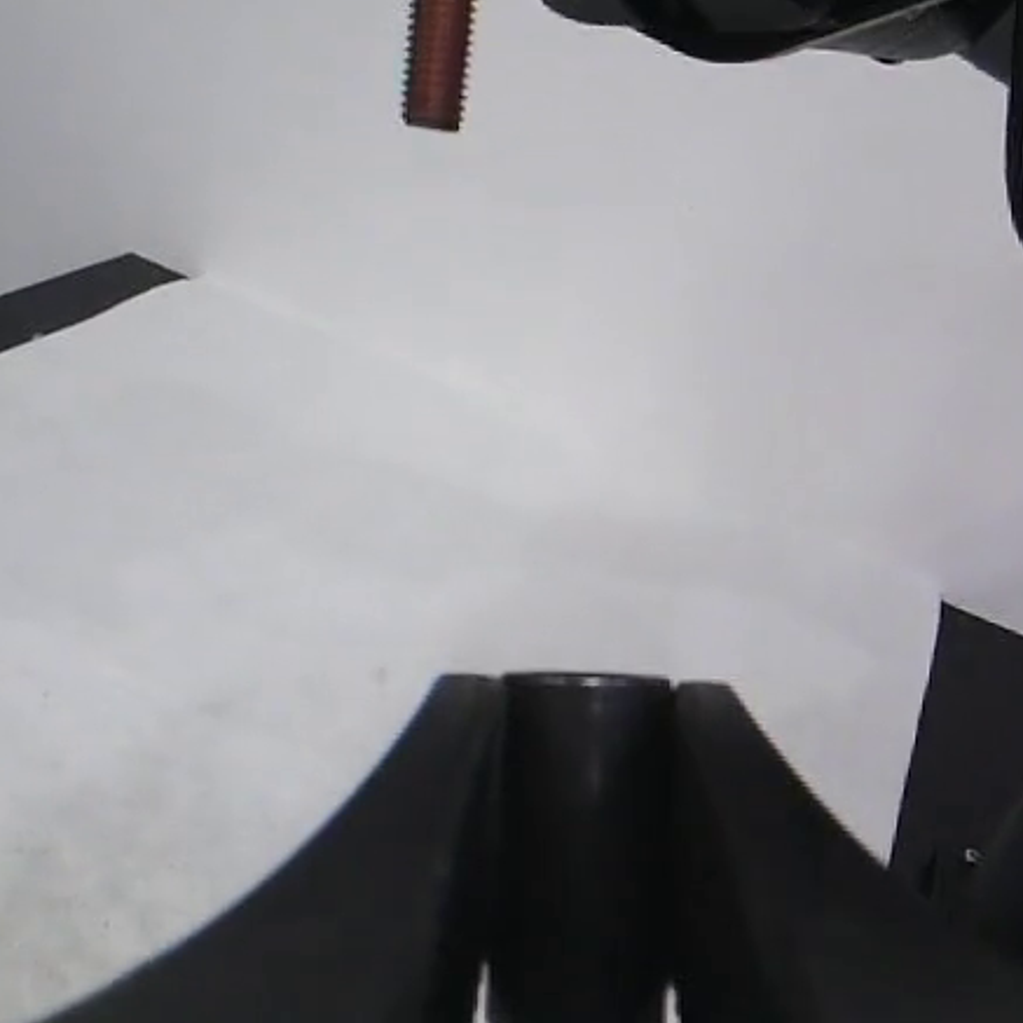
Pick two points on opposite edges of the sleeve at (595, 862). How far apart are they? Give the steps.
Physical size ≈ 1.6 cm
Edges: (500, 861), (671, 863)
Size in the image = sqrt((671 - 500)^2 + (863 - 861)^2) = 171 px
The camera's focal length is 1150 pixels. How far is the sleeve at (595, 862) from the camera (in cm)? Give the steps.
Distance from the camera = focal length * physical size / size in the image = 1150 * 1.6 / 171 = 10.8 cm
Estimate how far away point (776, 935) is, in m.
0.07
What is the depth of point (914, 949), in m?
0.07
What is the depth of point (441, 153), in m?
0.77
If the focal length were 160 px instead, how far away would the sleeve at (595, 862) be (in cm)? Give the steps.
Distance from the camera = focal length * physical size / size in the image = 160 * 1.6 / 171 = 1.5 cm
